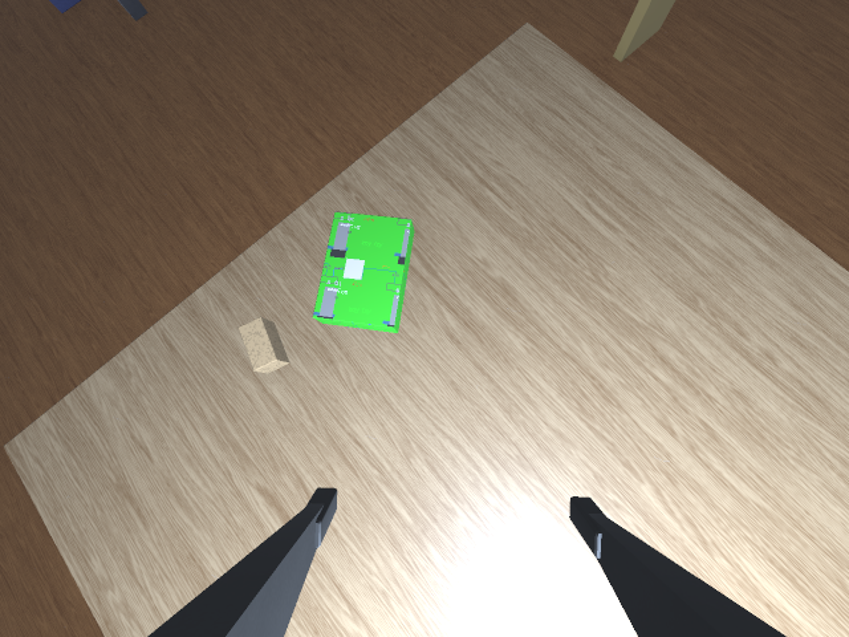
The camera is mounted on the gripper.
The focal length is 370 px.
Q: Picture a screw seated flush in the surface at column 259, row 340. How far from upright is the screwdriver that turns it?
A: Roughly 0°.
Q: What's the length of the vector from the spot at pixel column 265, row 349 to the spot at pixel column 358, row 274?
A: Roughly 14.9 centimetres.
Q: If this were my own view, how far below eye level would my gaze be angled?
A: Roughly 77°.
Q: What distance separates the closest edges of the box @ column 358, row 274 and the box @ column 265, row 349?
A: Roughly 6.0 centimetres.
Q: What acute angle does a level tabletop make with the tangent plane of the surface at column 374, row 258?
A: Roughly 0°.
